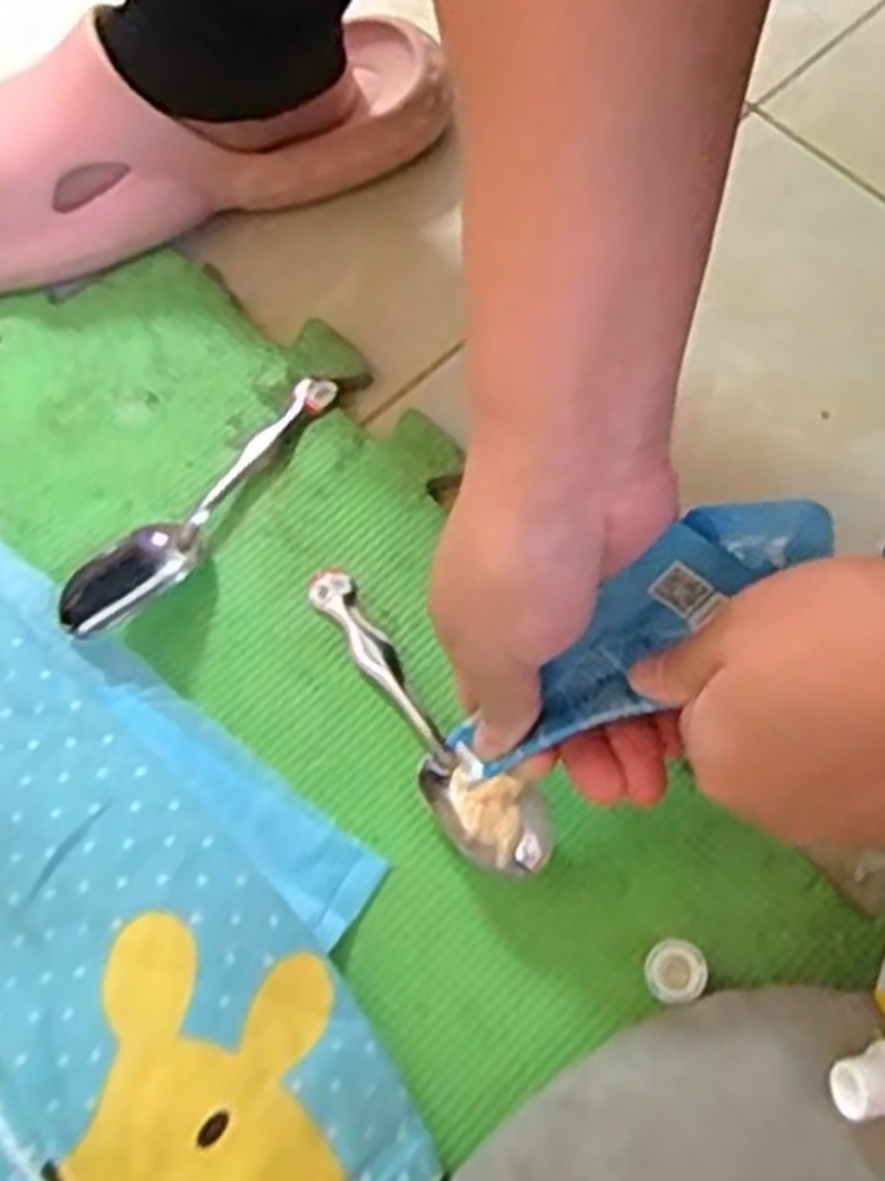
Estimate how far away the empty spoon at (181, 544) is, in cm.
45.0
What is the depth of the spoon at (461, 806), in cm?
41.2
